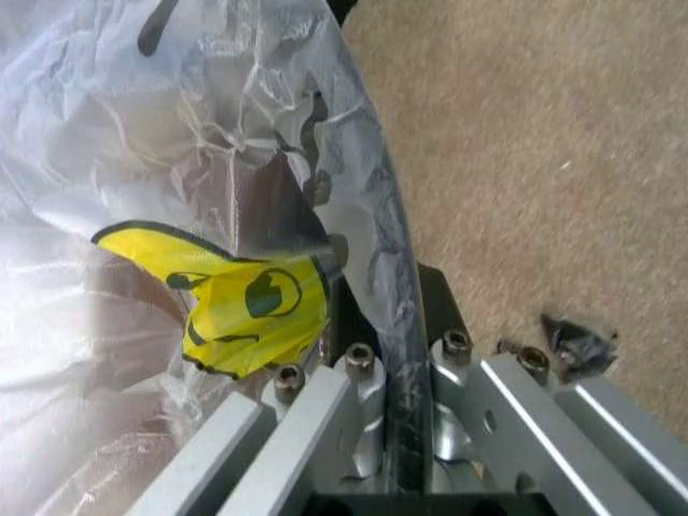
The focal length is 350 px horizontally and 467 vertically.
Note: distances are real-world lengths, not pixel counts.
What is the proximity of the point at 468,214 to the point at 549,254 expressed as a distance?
8.4 centimetres

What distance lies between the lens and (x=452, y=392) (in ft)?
0.292

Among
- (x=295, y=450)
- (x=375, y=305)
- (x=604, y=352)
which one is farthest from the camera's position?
(x=604, y=352)

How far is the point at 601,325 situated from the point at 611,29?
0.706 ft

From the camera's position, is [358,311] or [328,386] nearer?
[328,386]

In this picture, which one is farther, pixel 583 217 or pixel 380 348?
pixel 583 217

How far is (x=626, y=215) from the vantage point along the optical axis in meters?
0.318

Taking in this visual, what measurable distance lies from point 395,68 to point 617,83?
0.227 meters

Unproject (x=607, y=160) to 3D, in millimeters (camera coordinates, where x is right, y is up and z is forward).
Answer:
(254, 72, 328)

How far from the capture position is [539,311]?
0.343 meters

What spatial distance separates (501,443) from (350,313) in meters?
0.048

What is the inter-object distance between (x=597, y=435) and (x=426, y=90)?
1.270 feet

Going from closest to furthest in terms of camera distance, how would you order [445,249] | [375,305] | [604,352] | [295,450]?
[295,450] → [375,305] → [604,352] → [445,249]

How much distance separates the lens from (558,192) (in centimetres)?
34.4

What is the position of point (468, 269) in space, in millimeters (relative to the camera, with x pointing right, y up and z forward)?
(138, -7, 377)

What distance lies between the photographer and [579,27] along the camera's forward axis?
0.348m

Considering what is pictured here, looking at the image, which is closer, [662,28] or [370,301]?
[370,301]

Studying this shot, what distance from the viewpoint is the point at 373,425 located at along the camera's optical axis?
0.091 m

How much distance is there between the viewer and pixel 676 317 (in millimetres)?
297

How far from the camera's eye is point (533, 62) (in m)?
0.364

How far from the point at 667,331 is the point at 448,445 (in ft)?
1.076

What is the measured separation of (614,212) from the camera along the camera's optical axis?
1.059 feet

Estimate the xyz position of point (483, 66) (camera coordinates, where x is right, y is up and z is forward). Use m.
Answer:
(0.158, 0.163, 0.386)
